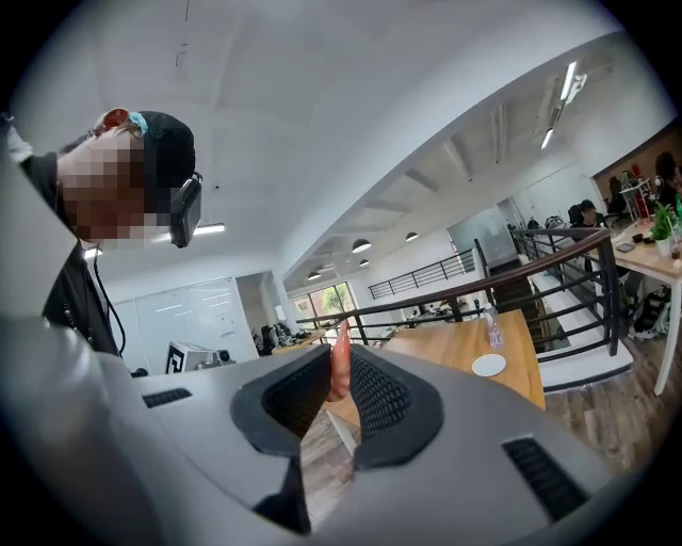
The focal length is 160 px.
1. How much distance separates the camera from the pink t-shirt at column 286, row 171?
Not found.
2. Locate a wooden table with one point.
column 449, row 357
